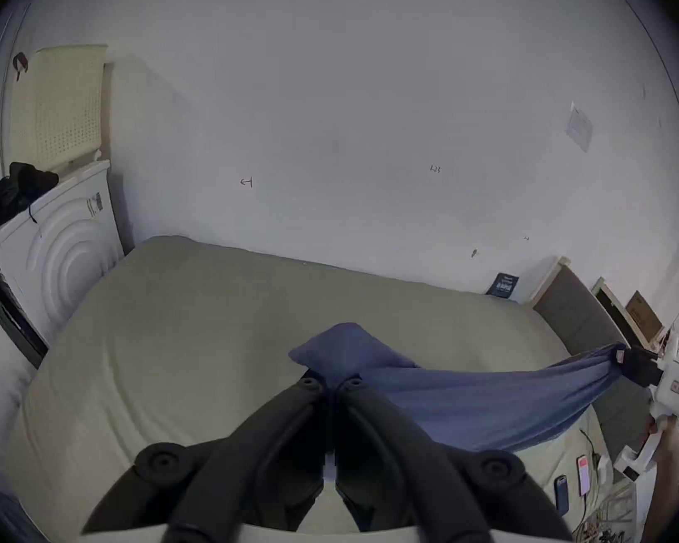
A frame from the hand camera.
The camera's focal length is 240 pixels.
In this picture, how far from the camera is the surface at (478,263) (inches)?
38.6

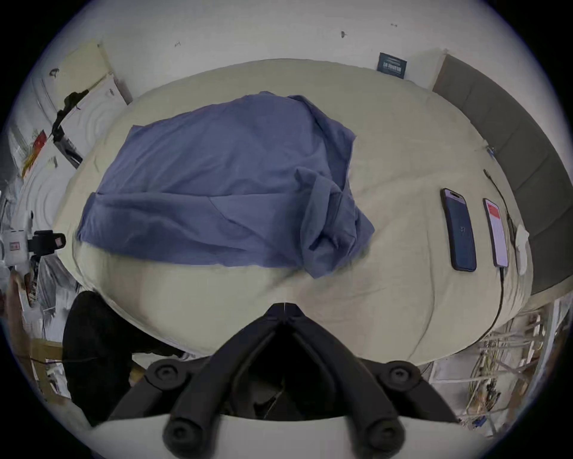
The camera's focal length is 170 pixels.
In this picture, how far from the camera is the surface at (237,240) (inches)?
7.7

